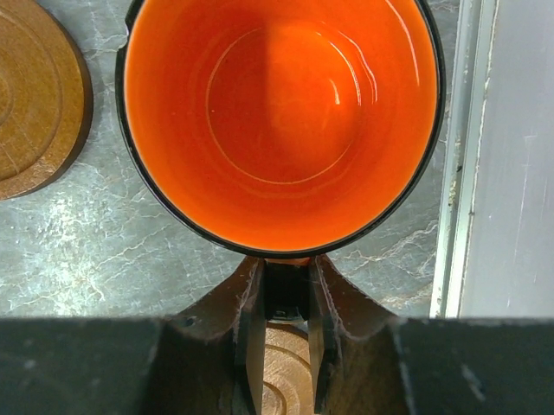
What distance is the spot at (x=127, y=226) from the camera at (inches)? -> 8.3
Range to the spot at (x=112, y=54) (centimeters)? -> 19.8
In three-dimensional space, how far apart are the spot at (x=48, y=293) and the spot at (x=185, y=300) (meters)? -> 0.076
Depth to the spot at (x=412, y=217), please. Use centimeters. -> 22.1
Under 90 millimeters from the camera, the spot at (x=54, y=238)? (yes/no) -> no
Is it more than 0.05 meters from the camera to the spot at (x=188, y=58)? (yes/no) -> yes
